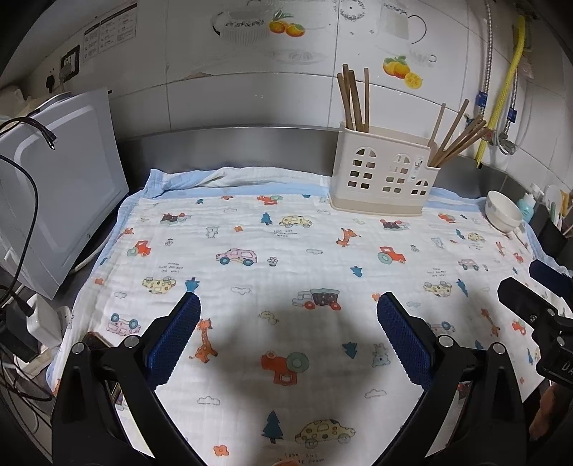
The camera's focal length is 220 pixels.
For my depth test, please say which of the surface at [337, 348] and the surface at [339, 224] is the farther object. The surface at [339, 224]
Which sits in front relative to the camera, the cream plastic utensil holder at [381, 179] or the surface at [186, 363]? The surface at [186, 363]
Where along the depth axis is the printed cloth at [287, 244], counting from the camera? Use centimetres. About 30.8 cm
